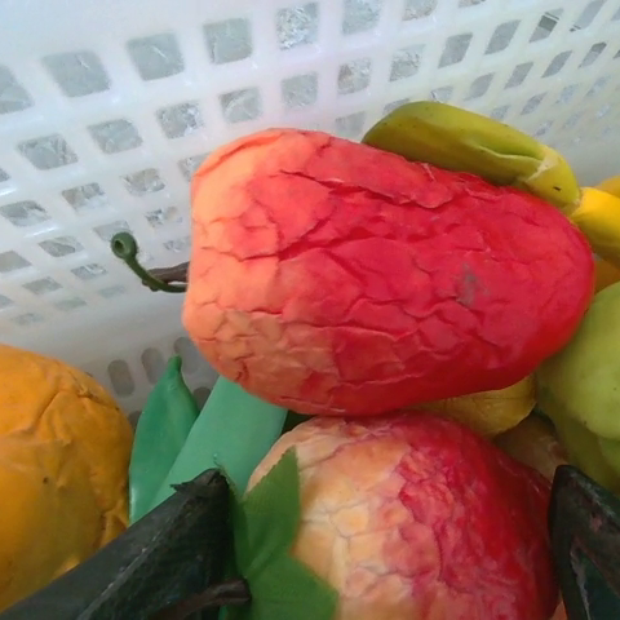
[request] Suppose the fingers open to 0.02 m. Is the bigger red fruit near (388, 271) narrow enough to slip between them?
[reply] No
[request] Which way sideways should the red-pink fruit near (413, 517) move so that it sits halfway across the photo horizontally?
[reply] left
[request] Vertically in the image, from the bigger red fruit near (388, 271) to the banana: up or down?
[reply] up
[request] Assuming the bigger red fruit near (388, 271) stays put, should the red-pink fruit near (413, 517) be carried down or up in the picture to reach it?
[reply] up
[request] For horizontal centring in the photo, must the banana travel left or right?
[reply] left
